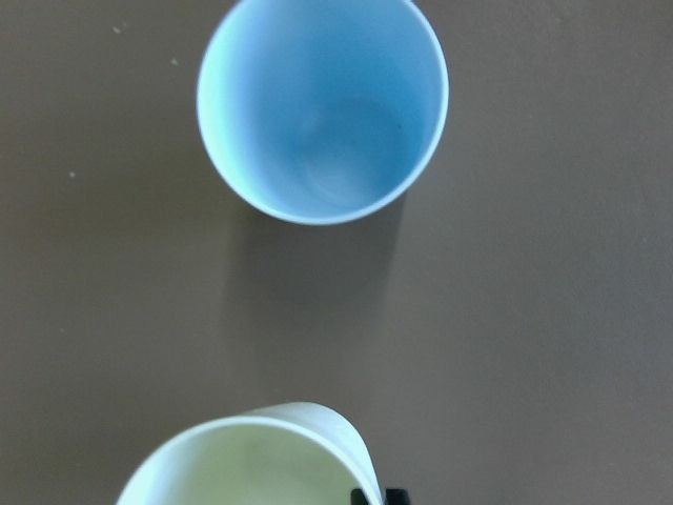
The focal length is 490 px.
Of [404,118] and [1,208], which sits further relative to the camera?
[1,208]

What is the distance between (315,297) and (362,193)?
54 millimetres

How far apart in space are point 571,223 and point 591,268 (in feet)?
0.070

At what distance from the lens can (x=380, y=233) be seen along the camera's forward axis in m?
0.227

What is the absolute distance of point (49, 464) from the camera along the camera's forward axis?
25.7 centimetres

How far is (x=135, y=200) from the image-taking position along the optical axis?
9.78 inches

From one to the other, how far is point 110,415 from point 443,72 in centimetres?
23.0

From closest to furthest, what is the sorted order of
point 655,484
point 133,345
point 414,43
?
point 414,43, point 655,484, point 133,345

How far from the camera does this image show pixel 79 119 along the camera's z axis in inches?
9.99

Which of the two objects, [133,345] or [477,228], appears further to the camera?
[133,345]

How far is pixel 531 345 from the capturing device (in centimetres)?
21.6

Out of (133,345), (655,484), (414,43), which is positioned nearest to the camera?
(414,43)

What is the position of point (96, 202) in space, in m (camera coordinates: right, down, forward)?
(-0.125, -0.025, 0.252)

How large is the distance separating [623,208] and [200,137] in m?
0.198

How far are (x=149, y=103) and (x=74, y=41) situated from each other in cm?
5.6

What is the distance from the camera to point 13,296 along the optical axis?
0.261 m

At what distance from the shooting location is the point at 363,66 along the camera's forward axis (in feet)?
0.652

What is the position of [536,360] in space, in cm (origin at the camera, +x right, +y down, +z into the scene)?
(8.8, 4.9, 21.6)

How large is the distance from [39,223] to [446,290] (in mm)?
214

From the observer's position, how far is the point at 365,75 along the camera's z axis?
0.207 meters

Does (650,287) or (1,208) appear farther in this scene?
(1,208)

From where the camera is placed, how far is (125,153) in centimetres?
24.9

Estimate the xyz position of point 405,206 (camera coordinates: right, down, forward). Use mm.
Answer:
(31, -21, 225)
